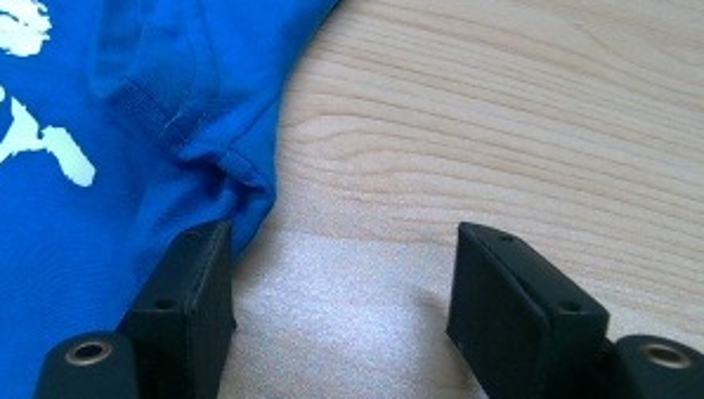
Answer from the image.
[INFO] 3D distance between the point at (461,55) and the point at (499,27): 2 centimeters
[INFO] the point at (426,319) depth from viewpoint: 11 centimeters
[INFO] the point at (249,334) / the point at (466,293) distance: 4 centimeters
